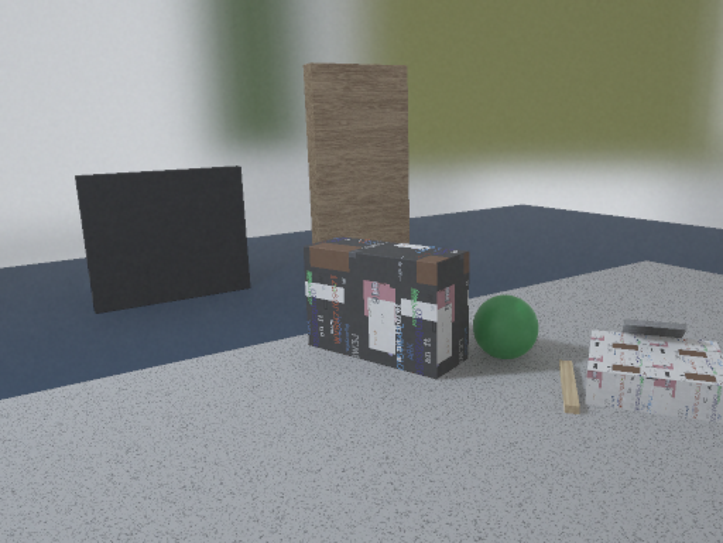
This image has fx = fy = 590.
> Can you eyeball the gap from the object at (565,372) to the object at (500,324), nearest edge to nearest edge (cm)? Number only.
2.9
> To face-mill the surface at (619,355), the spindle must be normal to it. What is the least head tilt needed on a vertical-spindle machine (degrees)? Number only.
0
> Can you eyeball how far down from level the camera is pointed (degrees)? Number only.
14
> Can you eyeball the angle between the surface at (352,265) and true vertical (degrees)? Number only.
0
